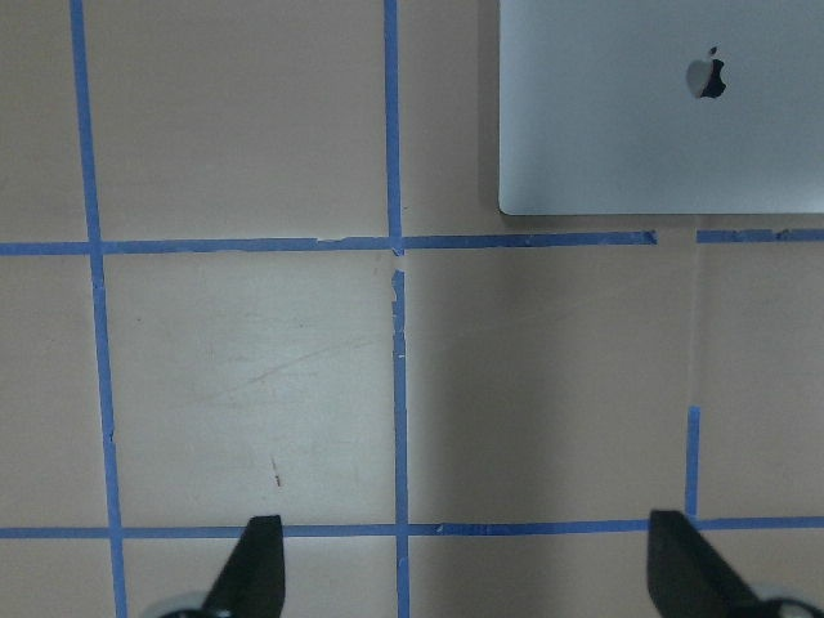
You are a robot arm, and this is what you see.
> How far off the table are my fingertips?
I'd estimate 329 millimeters.
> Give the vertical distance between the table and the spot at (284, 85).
It's 0 millimeters up.
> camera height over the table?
The camera is at 481 millimeters.
